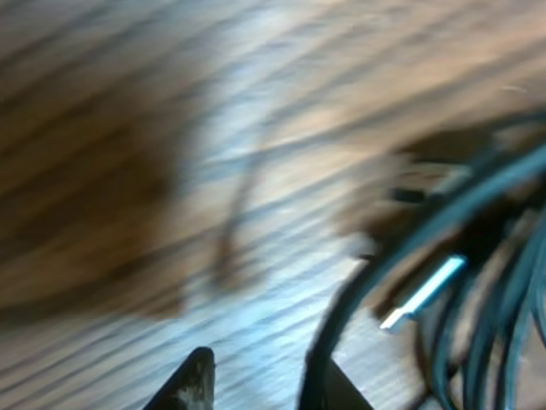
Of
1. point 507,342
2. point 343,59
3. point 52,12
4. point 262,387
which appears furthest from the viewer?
point 507,342

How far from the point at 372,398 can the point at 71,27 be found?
12.9 centimetres

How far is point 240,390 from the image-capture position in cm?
11.9

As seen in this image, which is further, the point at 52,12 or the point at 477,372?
the point at 477,372

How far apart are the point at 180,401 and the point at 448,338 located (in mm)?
100

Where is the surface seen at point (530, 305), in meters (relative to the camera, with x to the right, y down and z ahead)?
(0.084, 0.033, 0.143)

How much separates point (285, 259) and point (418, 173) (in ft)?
0.138

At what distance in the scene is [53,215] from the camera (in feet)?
0.294

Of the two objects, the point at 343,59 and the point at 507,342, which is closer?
the point at 343,59

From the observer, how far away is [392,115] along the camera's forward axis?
4.30 inches

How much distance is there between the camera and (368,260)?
12.1cm

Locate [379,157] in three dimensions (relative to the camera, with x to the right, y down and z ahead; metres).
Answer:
(0.027, -0.012, 0.112)

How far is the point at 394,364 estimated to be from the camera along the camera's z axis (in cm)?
13.6

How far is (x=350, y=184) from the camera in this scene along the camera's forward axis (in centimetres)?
11.1

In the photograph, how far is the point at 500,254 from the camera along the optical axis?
0.449 ft

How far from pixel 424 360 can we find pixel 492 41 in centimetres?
9.5

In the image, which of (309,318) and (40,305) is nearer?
(40,305)

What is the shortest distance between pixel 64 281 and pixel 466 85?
0.107m

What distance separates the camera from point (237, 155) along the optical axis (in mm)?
99

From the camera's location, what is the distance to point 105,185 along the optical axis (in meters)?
0.091

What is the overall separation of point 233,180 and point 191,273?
2.4cm

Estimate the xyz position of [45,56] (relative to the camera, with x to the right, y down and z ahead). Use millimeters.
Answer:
(-42, -27, 81)

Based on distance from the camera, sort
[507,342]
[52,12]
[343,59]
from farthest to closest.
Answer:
[507,342] → [343,59] → [52,12]
